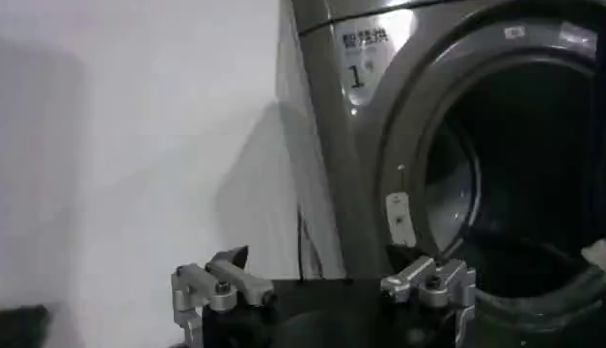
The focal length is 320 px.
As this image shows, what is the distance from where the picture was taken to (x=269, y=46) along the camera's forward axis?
1.22 metres

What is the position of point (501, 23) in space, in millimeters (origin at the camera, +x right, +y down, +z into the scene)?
(294, -223, 467)

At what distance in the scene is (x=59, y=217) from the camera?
3.605ft

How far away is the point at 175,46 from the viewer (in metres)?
1.18

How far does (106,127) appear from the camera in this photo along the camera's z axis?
44.71 inches

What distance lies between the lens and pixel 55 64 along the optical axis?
1.13 meters

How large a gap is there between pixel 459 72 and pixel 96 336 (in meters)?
1.32

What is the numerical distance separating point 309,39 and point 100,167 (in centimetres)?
99.1

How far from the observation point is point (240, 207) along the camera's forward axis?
3.827ft

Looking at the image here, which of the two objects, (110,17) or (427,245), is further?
(110,17)

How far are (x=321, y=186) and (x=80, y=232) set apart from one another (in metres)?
1.02

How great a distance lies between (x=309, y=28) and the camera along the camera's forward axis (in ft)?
1.54

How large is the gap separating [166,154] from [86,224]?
0.36 m

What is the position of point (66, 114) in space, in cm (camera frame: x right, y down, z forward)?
(-83.5, -21.1, 112.4)

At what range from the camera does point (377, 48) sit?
0.46 meters

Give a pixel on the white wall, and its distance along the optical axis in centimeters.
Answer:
(131, 141), 114.2 centimeters

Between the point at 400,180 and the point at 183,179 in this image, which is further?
the point at 183,179
